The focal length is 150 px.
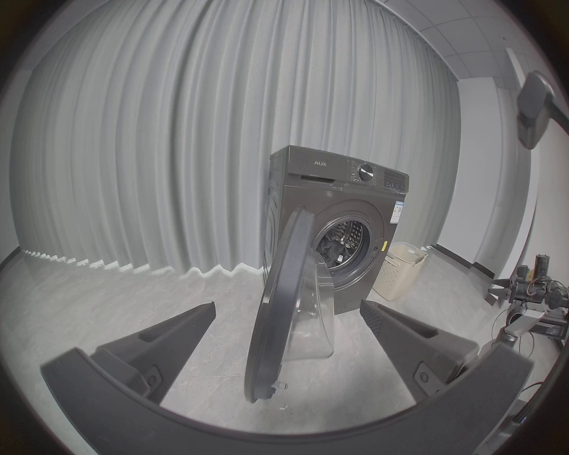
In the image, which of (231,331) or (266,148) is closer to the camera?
(231,331)

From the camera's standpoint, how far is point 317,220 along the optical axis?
1.811 ft

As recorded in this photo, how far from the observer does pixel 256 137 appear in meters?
0.815

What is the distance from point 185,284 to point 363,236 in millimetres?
1129

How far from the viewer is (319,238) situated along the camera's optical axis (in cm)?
57.6

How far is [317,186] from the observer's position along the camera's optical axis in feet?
1.606

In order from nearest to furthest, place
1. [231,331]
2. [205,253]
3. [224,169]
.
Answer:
[231,331] → [224,169] → [205,253]

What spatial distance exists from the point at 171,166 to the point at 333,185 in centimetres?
89.4

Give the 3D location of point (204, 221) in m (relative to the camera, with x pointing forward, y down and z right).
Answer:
(0.946, -0.037, -0.524)

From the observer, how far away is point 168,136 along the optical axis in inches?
26.08

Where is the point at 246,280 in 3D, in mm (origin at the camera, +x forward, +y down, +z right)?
(1057, 382, -267)

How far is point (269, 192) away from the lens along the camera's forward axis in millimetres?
778

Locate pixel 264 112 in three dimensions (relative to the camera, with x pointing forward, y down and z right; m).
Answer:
(0.762, -0.665, -0.109)

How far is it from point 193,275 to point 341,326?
3.432 ft

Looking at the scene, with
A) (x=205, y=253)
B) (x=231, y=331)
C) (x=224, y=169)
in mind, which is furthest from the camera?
(x=205, y=253)

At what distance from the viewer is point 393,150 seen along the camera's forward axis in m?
1.078

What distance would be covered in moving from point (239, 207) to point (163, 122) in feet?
2.298

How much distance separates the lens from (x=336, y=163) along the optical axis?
47.3cm

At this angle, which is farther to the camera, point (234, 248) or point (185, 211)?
point (234, 248)

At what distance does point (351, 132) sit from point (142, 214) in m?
1.521

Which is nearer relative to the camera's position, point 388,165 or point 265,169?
point 265,169

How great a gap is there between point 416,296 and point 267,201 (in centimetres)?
138.3

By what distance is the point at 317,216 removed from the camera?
0.541 m
